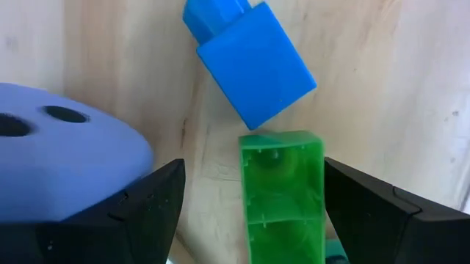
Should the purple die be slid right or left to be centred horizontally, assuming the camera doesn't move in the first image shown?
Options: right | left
right
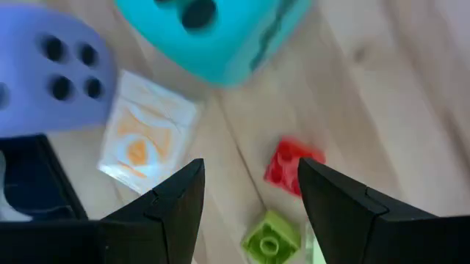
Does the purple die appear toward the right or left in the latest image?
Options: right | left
left
